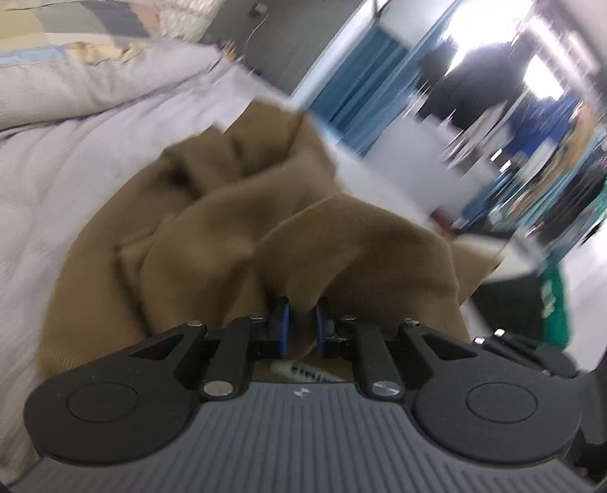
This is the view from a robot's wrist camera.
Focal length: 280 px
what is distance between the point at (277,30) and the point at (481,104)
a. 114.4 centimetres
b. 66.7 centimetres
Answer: a
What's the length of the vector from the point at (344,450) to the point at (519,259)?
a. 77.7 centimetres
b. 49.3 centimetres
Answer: a
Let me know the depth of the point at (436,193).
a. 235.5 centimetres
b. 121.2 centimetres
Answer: a
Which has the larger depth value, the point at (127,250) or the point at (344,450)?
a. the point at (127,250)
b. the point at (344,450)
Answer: a
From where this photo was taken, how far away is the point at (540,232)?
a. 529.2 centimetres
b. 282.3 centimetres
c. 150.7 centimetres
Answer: c
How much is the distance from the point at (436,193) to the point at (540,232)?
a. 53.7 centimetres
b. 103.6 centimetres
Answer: b
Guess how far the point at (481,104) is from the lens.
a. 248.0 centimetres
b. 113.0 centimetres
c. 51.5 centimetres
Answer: b
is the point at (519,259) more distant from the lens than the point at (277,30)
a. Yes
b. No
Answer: b
